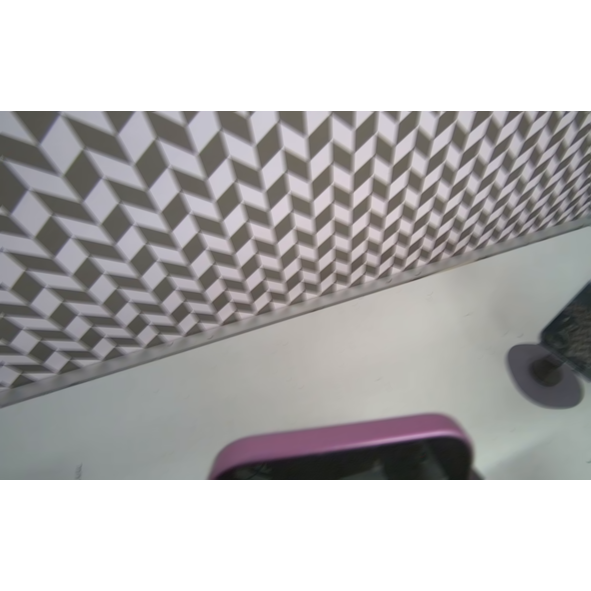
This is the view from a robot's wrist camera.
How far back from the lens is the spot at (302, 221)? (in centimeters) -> about 32.2 cm
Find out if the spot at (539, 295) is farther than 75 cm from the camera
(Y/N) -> N
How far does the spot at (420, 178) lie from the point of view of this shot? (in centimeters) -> about 32.1 cm
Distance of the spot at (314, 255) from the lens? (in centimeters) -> about 36.0 cm
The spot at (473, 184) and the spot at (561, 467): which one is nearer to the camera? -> the spot at (561, 467)
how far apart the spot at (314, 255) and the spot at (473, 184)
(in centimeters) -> about 24.4 cm
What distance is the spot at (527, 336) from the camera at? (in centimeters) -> about 30.5 cm
